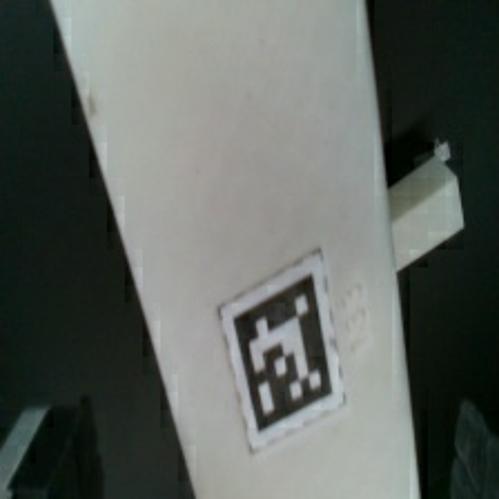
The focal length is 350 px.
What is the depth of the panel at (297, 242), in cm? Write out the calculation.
Physical size ≈ 6.0 cm
Edge pixels: (130, 261), (389, 232)
Apparent size = √((389 - 130)² + (261 - 232)²) = 261 px
Depth = focal length · physical size / apparent size = 350 · 6.0 / 261 = 8.0 cm
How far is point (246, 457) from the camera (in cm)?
9.2
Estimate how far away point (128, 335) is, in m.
0.28
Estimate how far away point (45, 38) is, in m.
0.24
